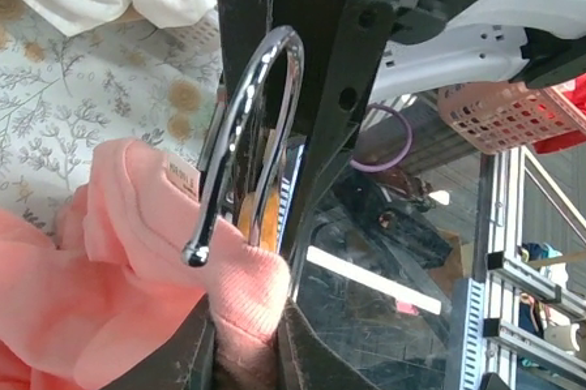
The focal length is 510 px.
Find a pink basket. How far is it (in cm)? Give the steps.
Pixel: (499, 115)
Edge pixels: (447, 123), (575, 107)
Size in the image = √((575 − 447)² + (123 − 107)²) = 129 px
Physical size ≈ 18.1 cm
Depth = focal length × physical size ÷ size in the image = 510 × 18.1 ÷ 129 = 71.6 cm
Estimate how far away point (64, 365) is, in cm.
34.7
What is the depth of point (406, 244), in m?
0.735
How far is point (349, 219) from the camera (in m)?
0.685
